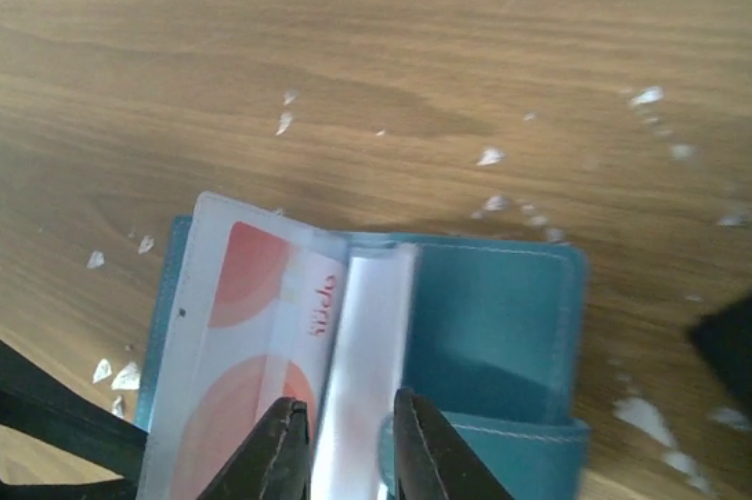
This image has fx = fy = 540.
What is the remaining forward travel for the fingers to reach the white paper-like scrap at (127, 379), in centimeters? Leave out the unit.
10.7
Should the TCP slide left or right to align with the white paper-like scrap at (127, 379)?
left
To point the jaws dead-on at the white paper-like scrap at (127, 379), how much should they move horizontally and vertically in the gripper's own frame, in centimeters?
left: 9.4, down: 8.0
